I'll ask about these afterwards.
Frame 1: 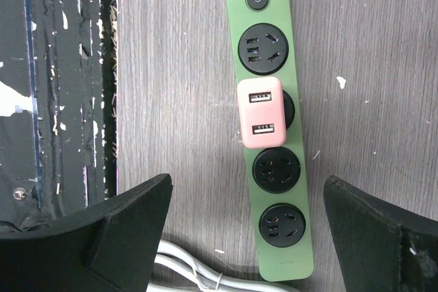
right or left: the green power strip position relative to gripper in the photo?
Right.

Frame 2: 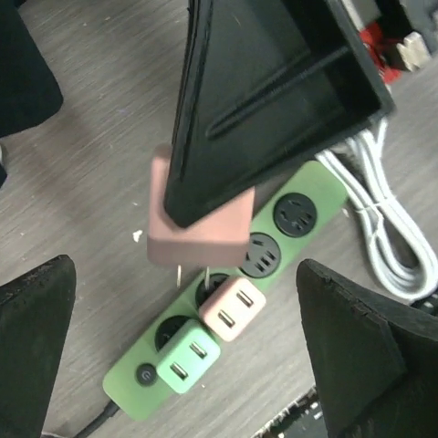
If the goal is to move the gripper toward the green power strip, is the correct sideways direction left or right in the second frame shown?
Left.

